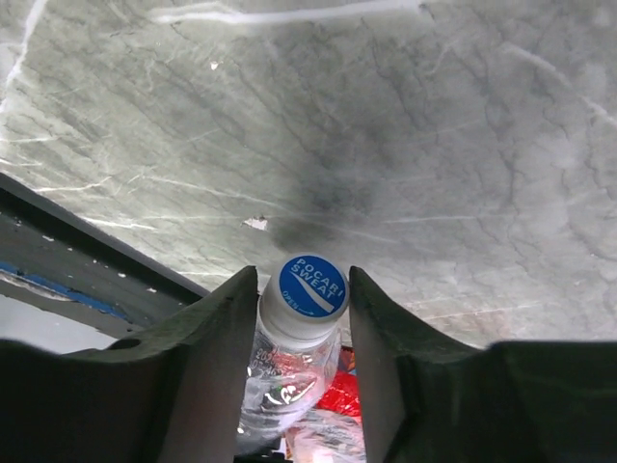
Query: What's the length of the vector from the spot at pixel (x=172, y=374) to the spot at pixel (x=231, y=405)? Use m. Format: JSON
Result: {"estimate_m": 0.049}
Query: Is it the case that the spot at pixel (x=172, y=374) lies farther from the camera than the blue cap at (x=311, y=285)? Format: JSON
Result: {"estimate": false}
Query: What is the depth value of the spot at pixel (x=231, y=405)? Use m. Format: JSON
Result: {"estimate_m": 0.106}
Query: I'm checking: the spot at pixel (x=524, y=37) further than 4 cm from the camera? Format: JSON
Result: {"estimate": true}
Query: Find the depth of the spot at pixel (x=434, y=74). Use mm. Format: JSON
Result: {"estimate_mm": 87}
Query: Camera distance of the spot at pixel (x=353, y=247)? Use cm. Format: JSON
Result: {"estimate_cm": 15.7}
